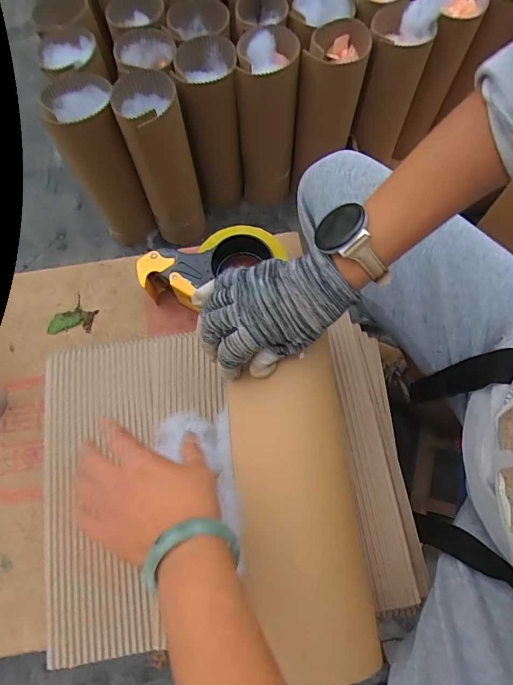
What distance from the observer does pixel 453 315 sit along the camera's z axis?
0.45 metres

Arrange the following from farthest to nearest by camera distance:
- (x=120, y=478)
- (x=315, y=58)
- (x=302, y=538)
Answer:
(x=315, y=58)
(x=302, y=538)
(x=120, y=478)

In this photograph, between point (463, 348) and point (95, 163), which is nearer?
point (463, 348)

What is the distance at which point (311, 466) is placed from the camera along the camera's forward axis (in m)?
0.37

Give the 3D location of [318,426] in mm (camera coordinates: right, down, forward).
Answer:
(57, 78, 382)

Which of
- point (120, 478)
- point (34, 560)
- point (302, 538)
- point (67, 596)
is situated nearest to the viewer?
point (120, 478)

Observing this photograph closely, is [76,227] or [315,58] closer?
[315,58]

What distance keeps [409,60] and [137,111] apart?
0.41 meters

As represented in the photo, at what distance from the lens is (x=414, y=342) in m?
0.48

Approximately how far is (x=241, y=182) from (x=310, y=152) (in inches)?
5.49

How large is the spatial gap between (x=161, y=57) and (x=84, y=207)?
0.32m

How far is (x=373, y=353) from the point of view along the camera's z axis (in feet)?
1.63

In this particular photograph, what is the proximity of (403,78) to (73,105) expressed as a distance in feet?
1.64

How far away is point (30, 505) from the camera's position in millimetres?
461

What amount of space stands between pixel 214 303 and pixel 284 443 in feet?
0.45

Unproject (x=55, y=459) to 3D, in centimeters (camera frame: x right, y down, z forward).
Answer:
(-20.0, 11.6, 41.2)

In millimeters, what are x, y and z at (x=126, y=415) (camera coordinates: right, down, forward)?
(-131, 73, 417)

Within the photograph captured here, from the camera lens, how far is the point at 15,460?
474mm

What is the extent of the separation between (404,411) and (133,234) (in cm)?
57.3

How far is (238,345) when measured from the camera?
31.9cm

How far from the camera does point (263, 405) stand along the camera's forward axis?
36.4 cm

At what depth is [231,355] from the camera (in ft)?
1.05
